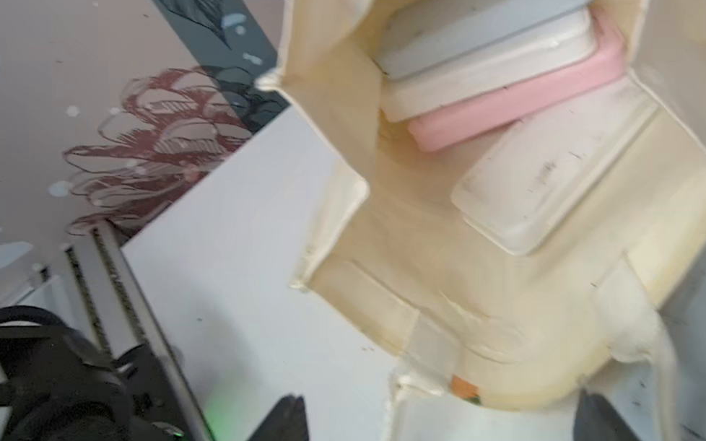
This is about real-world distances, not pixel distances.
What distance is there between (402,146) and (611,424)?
0.374 meters

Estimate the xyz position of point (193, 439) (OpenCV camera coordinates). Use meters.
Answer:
(-0.114, 0.150, 0.425)

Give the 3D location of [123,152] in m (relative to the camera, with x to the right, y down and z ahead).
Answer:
(-0.258, -0.079, 0.613)

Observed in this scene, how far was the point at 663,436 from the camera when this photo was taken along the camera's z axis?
0.771 ft

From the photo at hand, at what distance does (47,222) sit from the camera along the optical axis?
0.610 m

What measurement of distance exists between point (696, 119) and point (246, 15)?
0.548 meters

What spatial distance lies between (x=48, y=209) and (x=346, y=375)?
0.405 m

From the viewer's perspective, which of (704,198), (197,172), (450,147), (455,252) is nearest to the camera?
(704,198)

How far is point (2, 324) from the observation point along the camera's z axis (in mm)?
347

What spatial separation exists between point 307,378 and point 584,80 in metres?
0.313

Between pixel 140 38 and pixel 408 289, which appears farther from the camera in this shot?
pixel 140 38

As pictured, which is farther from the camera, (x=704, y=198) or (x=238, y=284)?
(x=238, y=284)

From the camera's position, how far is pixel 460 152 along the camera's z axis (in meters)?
0.430

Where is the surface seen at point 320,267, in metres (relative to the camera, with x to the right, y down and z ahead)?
(-0.014, 0.021, 0.273)

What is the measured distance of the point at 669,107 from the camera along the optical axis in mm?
165

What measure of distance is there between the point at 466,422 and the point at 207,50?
483mm

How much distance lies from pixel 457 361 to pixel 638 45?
0.205m

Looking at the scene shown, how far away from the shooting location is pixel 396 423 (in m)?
0.340

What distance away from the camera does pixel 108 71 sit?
562 millimetres

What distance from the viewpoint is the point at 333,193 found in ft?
0.895

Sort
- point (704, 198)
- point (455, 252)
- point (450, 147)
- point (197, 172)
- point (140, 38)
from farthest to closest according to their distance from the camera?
point (197, 172)
point (140, 38)
point (450, 147)
point (455, 252)
point (704, 198)

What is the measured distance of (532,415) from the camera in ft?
1.052

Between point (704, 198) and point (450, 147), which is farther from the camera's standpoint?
point (450, 147)
